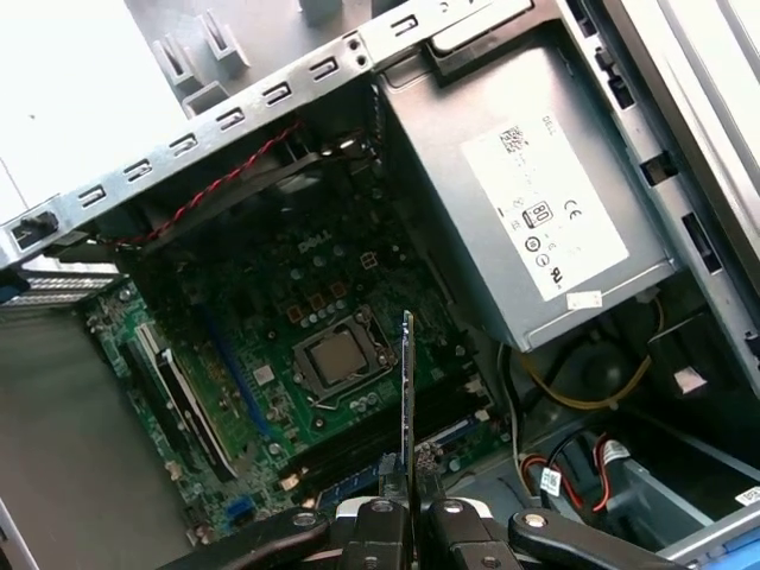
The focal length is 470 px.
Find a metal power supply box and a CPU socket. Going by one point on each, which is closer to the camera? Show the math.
Metal power supply box: at (515, 149), depth ≈ 20.6 cm
CPU socket: at (347, 355), depth ≈ 34.5 cm
Compare the depths: 20.6 < 34.5
Closer: metal power supply box
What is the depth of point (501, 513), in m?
0.363
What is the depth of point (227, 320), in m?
0.353
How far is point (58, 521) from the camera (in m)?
0.252
